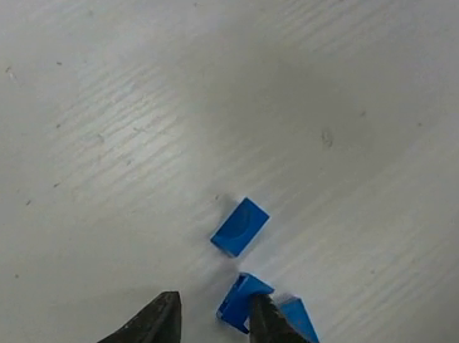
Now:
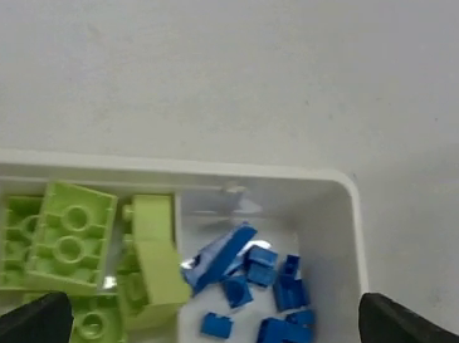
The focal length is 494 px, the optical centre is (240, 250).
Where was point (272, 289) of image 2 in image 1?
out of view
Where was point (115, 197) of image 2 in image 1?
out of view
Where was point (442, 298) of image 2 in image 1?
out of view
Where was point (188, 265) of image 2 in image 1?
out of view
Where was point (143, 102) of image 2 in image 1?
out of view
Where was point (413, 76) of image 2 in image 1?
out of view
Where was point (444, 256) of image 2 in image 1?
out of view
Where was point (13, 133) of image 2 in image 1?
out of view
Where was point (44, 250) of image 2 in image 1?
out of view
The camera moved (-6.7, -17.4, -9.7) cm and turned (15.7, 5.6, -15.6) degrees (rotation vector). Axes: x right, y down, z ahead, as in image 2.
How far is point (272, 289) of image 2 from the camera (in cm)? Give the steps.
In image 1: out of view, so can't triangulate
Estimated depth ~ 29.1 cm
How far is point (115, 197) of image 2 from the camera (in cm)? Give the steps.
In image 1: out of view, so can't triangulate
Estimated depth ~ 23.9 cm
